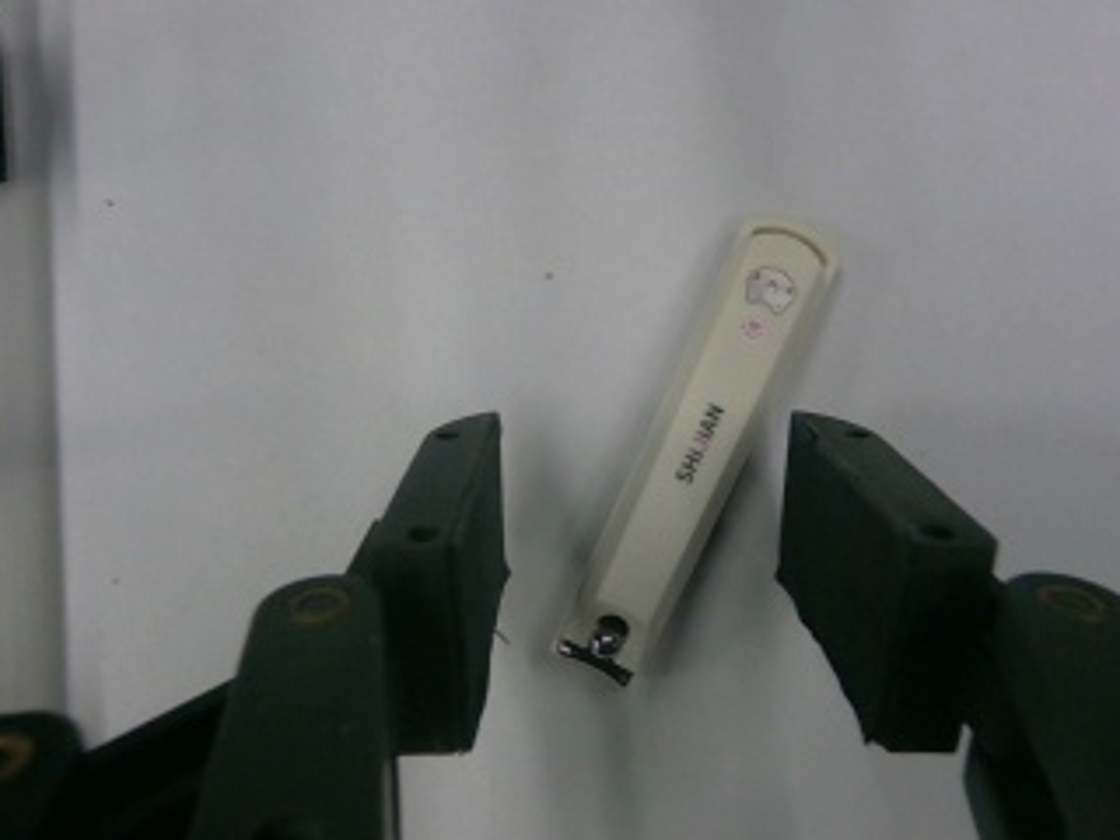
(1) How far does the white nail clipper at (757, 320) extend at its longest? No need to be exact. Tell me briefly.
Solution: Roughly 3 inches.
(2) Is the white nail clipper at (757, 320) more than 1 inch wide, edge to edge? True or false?
Solution: False.
(3) What's the camera's distance to the white nail clipper at (757, 320)? No need to be exact. Tell me briefly.
Solution: 4 inches from the camera.
